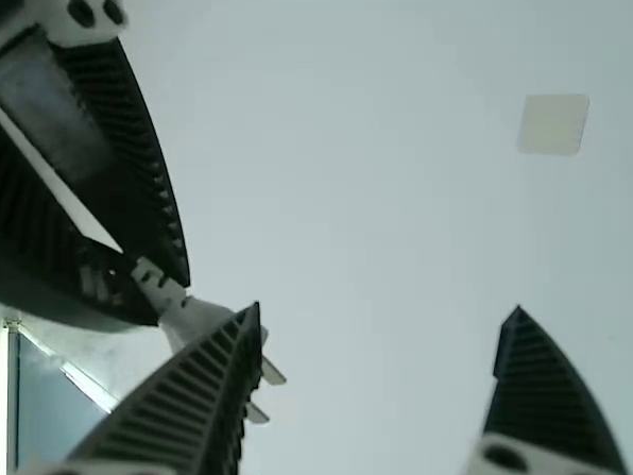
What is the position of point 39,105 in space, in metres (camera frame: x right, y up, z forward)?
(-0.065, 0.031, 0.113)

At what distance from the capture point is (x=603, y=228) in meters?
0.418

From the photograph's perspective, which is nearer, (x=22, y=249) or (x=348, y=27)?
(x=22, y=249)

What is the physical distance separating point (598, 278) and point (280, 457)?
486mm

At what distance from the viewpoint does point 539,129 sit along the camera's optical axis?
17.36 inches

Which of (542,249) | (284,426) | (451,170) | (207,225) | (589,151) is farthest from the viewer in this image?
(207,225)

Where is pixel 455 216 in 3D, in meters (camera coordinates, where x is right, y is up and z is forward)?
(0.143, 0.022, 0.496)

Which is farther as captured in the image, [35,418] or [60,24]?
[35,418]

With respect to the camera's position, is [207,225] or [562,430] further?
[207,225]

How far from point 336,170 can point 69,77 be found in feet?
1.561

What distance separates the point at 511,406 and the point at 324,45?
1.788 feet

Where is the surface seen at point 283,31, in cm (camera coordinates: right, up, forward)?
(-4.2, 25.9, 60.2)

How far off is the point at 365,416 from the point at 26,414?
1.050m

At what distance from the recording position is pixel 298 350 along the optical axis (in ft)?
2.123

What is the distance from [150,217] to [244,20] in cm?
58.6

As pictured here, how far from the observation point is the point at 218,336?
0.350 feet

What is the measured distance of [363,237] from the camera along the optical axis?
0.566 meters

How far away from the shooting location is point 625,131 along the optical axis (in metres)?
0.403

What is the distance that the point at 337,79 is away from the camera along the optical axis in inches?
22.17

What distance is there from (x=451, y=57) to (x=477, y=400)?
34.9 centimetres

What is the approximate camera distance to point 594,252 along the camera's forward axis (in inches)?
16.70

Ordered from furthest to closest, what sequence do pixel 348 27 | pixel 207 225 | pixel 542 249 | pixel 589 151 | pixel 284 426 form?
pixel 207 225, pixel 284 426, pixel 348 27, pixel 542 249, pixel 589 151

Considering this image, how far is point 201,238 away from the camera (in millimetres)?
744
